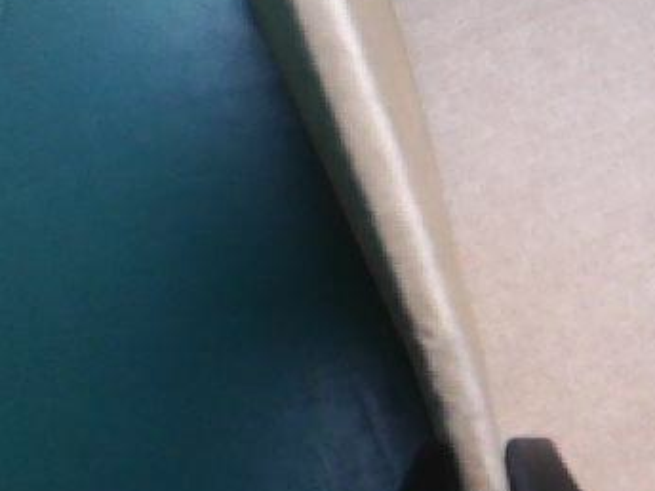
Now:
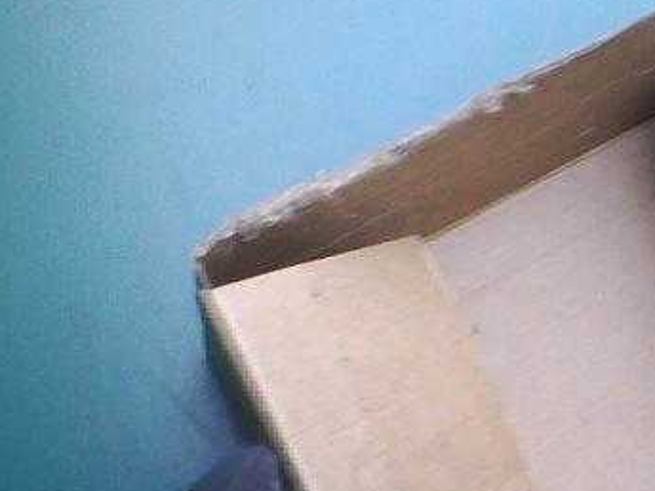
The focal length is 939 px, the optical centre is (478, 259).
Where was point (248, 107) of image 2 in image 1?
out of view
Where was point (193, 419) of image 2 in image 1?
out of view
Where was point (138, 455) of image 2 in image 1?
[123, 2]
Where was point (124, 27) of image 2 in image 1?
out of view
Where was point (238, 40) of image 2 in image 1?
out of view
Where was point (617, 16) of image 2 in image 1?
out of view
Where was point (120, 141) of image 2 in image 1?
out of view
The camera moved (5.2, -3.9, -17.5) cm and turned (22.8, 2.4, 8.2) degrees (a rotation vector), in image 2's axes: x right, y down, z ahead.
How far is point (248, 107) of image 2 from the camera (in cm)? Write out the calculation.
Match in image 1: out of view, so can't triangulate
Depth by eye ≈ 37.9 cm
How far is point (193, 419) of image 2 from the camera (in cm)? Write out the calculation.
Match in image 1: out of view, so can't triangulate
Depth by eye ≈ 35.0 cm
